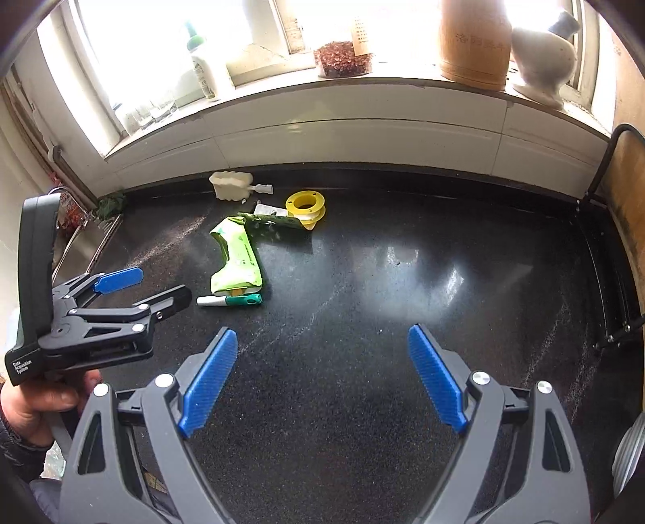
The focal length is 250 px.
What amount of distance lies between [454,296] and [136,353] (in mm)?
297

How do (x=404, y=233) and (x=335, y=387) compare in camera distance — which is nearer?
(x=335, y=387)

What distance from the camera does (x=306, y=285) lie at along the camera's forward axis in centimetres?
29.9

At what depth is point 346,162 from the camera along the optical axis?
351 mm

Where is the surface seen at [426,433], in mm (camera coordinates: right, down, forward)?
(99, 165, 183)

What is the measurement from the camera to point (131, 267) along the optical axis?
40.2cm

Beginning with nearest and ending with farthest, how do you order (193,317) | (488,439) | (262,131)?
(488,439) → (193,317) → (262,131)

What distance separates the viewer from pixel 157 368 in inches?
10.72

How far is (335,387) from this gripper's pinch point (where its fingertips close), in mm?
134

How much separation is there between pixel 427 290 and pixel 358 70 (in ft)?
0.907

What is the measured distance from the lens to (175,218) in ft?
1.460

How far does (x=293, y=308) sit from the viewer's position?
0.938 ft

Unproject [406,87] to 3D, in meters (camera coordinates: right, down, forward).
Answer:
(0.097, -0.207, 0.225)

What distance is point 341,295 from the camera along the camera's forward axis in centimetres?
28.3

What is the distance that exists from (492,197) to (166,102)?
25.05 inches

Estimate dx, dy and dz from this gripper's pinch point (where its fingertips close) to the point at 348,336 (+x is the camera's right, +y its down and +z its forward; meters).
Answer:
(0.025, 0.042, 0.126)

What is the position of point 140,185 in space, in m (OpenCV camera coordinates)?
(-0.506, -0.215, 0.520)

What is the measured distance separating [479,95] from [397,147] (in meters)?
0.140

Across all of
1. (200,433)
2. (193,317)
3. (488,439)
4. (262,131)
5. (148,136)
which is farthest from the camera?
(148,136)

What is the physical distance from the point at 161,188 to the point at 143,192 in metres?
0.097

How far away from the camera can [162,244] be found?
0.411 metres

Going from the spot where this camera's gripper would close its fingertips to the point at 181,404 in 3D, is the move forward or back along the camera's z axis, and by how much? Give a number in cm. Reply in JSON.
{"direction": "back", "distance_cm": 6.7}

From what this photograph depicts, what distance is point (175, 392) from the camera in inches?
2.57

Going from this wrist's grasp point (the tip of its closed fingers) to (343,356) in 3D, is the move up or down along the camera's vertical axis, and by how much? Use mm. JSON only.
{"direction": "down", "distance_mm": 61}

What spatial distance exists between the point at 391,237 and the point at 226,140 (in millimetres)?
313

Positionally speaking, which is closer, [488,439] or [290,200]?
[488,439]

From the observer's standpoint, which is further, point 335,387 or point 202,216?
point 202,216
